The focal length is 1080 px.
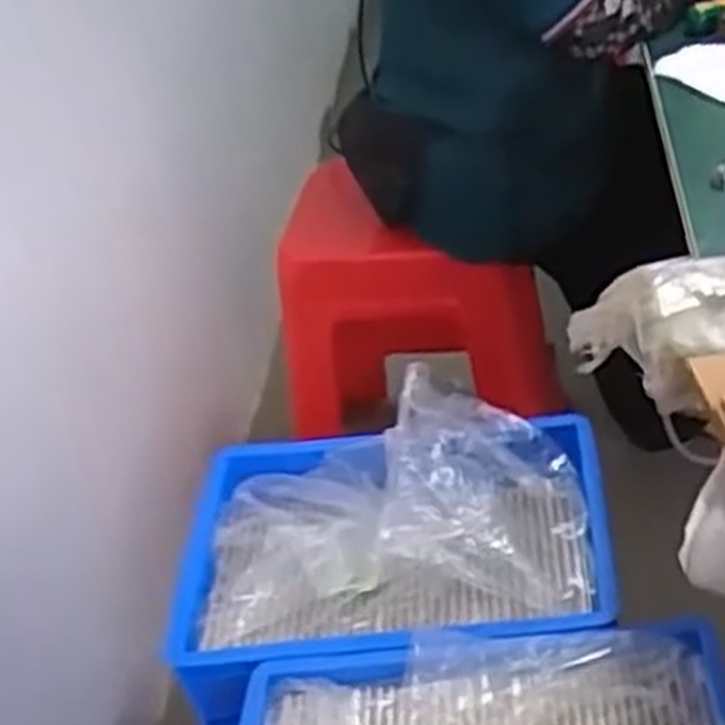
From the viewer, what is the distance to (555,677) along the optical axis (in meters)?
0.870

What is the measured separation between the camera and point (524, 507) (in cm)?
102.0

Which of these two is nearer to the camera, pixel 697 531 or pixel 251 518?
pixel 697 531

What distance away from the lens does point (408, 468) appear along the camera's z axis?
1.007 m

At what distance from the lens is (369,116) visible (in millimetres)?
1358

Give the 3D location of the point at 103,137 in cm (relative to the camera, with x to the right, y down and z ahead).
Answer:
(-18.9, -16.7, 88.8)

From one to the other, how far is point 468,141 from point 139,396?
0.470 metres

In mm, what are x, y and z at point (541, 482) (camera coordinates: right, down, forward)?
(182, 122, 1080)

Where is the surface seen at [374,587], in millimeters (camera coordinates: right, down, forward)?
(13, 210, 1006)

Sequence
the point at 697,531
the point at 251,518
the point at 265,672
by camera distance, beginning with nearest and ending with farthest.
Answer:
the point at 697,531 < the point at 265,672 < the point at 251,518

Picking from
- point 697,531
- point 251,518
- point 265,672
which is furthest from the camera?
point 251,518

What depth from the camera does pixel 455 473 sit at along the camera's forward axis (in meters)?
1.010

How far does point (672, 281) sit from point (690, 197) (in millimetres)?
225

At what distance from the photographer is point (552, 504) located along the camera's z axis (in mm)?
1035

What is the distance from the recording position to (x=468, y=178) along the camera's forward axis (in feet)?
4.292

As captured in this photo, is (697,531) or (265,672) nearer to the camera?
(697,531)

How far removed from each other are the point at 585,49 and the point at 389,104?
0.950ft

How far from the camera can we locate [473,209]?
133.5cm

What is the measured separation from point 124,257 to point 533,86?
0.462 meters

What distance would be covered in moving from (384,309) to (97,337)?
44.1 cm

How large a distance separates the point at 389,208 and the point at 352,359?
517mm

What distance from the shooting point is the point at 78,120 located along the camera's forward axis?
33.92 inches
